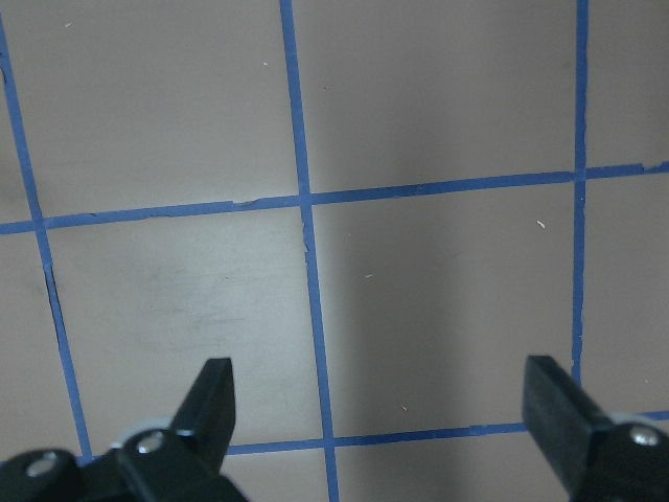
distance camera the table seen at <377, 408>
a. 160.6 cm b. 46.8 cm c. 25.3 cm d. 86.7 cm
b

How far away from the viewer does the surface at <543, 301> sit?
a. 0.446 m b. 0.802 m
a

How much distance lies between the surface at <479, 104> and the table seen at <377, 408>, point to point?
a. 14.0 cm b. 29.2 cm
b

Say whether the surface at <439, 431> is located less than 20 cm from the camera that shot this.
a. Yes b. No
b

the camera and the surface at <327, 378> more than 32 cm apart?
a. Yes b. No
a

